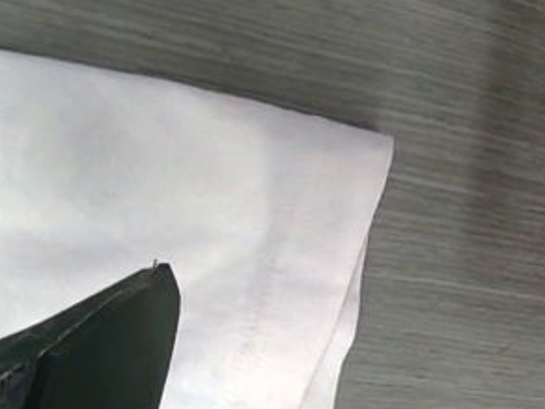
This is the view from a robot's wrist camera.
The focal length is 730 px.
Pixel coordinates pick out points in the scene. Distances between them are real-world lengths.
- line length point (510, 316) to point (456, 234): 38mm.
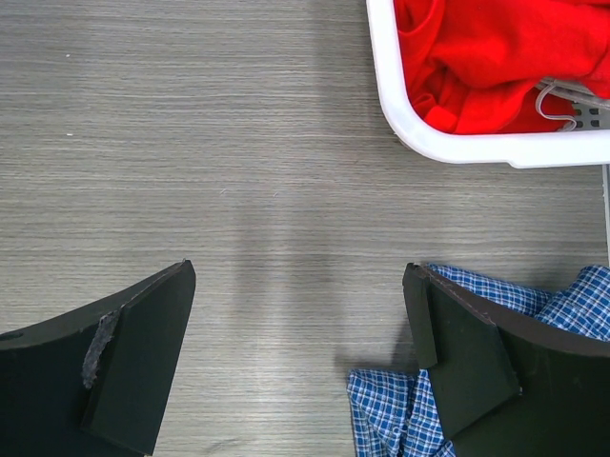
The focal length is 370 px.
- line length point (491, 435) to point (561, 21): 183mm.
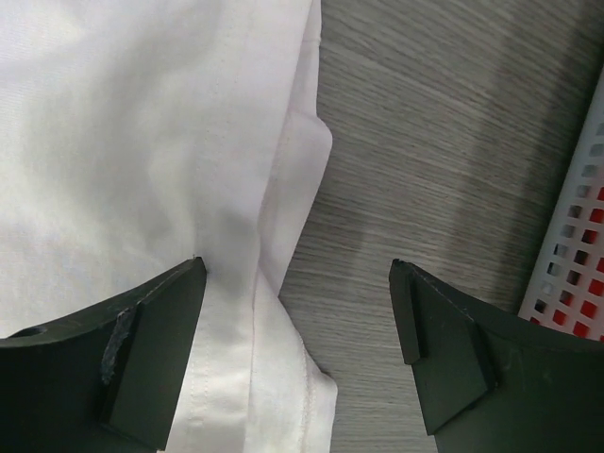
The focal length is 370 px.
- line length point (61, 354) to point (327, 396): 149mm.
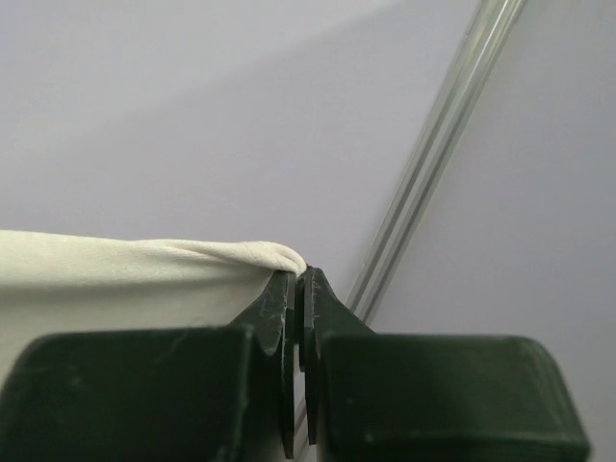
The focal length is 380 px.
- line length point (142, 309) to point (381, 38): 383mm.
